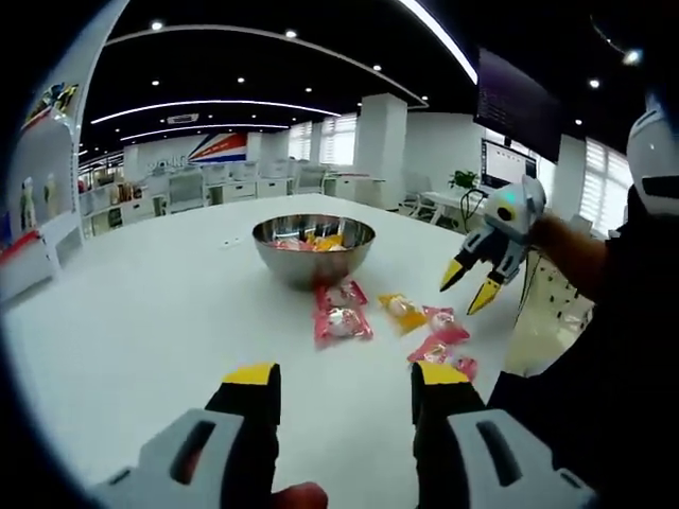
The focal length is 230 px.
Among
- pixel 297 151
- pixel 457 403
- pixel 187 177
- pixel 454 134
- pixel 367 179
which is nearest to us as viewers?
pixel 457 403

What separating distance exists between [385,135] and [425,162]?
4.411ft

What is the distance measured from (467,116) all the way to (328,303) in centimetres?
527.6

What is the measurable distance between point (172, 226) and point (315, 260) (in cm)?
69.7

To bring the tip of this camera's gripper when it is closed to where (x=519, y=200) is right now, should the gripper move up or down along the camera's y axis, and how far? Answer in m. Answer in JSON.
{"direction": "up", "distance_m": 0.122}

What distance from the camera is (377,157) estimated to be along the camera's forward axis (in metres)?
4.049

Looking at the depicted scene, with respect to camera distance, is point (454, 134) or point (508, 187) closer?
point (508, 187)

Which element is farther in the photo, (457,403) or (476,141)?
(476,141)

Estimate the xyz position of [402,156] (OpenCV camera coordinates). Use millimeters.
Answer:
(1174, -2149, 4266)

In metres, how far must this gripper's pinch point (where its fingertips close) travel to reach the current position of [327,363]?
0.119

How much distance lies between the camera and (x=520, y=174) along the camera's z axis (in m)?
0.748

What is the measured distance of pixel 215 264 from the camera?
0.405 meters

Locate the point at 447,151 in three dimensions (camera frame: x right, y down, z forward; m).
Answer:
(2.211, -2.368, 4.172)

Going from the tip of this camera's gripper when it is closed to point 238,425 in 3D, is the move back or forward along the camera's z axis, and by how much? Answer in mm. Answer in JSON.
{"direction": "back", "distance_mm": 77}

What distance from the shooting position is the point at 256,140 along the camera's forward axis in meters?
6.111

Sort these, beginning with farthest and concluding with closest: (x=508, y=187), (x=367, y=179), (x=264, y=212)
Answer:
(x=367, y=179), (x=264, y=212), (x=508, y=187)

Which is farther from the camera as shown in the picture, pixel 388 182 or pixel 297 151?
pixel 297 151

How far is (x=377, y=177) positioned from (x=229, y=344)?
14.037 feet

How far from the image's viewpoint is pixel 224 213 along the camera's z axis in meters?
0.796

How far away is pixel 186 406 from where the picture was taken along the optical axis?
0.136m

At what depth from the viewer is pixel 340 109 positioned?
5.077 metres

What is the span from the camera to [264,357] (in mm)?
219

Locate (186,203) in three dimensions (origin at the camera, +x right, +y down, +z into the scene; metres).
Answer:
(-1.615, -0.559, 1.779)

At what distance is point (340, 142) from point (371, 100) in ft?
5.856

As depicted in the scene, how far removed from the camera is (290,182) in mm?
2596

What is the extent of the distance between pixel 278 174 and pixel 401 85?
9.490 ft

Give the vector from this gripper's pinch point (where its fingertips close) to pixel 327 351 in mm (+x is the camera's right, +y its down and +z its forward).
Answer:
(-20, 56, 116)
